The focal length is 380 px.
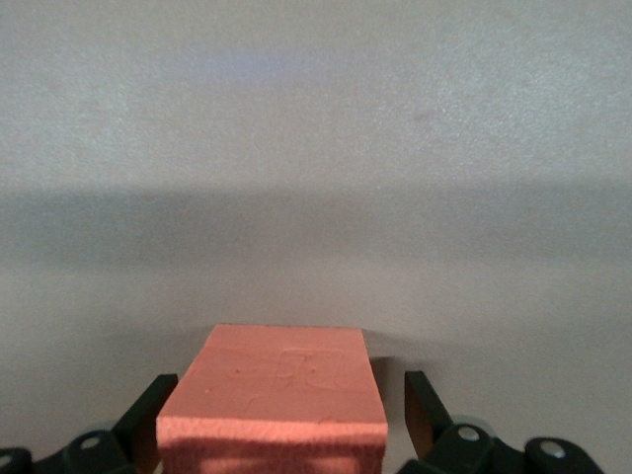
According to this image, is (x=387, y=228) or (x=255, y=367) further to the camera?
(x=387, y=228)

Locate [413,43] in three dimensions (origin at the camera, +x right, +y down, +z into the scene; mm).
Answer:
(34, -71, 138)

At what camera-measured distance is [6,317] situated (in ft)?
0.515

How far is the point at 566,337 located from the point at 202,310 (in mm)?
150

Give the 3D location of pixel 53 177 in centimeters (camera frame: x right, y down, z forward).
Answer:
(-10.2, -2.4, 14.6)

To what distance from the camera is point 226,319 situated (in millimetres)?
155

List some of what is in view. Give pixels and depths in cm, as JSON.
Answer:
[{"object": "orange cube", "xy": [272, 400], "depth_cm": 10.8}]

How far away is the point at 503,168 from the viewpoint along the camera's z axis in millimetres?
145

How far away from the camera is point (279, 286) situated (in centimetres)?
15.2

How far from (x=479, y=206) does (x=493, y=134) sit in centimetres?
2.7

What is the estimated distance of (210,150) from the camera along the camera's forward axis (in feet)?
0.471

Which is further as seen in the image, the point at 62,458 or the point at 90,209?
the point at 90,209

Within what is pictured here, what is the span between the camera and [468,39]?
0.450 feet

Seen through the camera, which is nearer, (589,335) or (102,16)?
(102,16)

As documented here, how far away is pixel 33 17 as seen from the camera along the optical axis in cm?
13.7

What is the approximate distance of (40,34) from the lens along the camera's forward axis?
0.451 ft

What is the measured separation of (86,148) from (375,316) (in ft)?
0.427

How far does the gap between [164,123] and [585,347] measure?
0.191 metres
